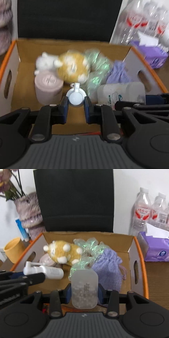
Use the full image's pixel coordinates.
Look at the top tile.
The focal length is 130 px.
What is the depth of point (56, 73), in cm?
25.3
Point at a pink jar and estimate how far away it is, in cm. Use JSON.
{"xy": [48, 88], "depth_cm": 22.4}
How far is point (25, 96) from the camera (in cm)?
25.7
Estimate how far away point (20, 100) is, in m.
0.246
